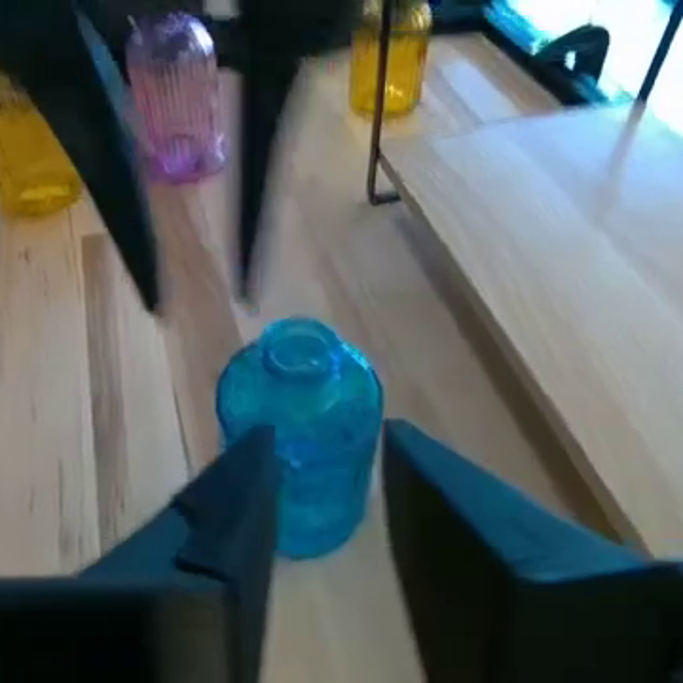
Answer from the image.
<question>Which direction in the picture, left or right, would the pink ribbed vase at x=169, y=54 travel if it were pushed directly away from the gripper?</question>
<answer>Left.</answer>
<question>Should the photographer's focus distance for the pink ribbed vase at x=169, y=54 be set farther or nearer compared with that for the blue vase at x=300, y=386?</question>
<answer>Farther.</answer>
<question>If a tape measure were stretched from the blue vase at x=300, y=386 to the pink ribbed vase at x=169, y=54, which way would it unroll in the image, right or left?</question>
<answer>Left.</answer>
